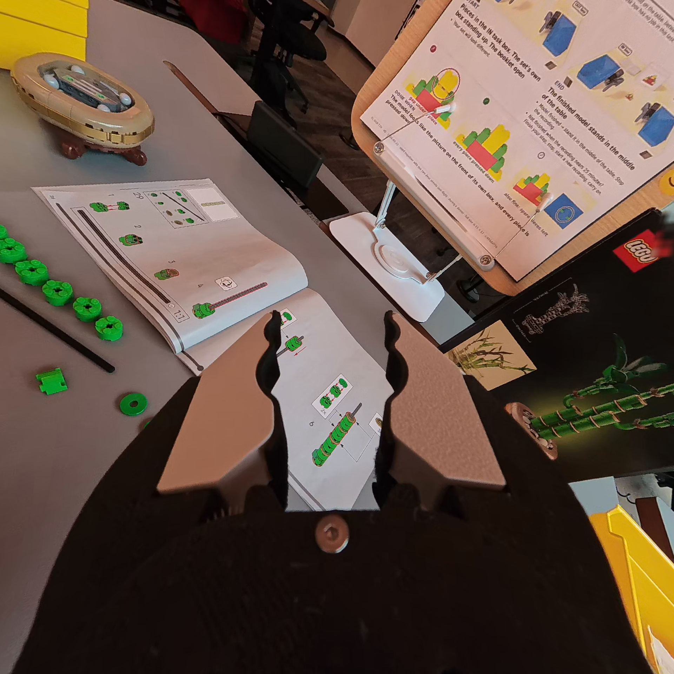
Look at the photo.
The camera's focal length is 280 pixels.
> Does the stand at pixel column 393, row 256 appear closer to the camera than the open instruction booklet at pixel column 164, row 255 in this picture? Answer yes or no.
no
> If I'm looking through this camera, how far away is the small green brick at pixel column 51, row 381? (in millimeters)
179 mm
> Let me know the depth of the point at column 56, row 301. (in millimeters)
205 mm
